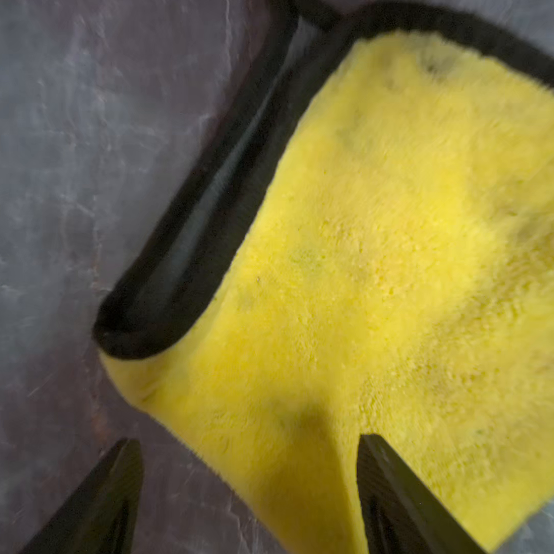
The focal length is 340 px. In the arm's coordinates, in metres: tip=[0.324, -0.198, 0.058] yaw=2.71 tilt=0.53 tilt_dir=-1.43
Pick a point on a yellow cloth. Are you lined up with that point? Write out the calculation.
Yellow cloth: at (482, 283)
Spot straight below the gripper: (278, 399)
Offset right in the image ≈ 0.065 m
Offset up in the image ≈ 0.042 m
Image right, in the arm's axes = (cos(yaw), sin(yaw)) = (cos(2.71), sin(2.71)) = (-0.908, 0.418)
Image up, in the arm's axes = (-sin(yaw), cos(yaw)) = (-0.418, -0.908)
Move = offset right · image right + offset up · image up = 0.065 · (-0.908, 0.418) + 0.042 · (-0.418, -0.908) = (-0.077, -0.011) m
Target = tip + move = (0.324, -0.198) + (-0.077, -0.011) = (0.247, -0.209) m
Distance to move = √((-0.077)² + (-0.011)²) = 0.078 m
Lined up (within 0.02 m)? 0.078 ≥ 0.02, so no
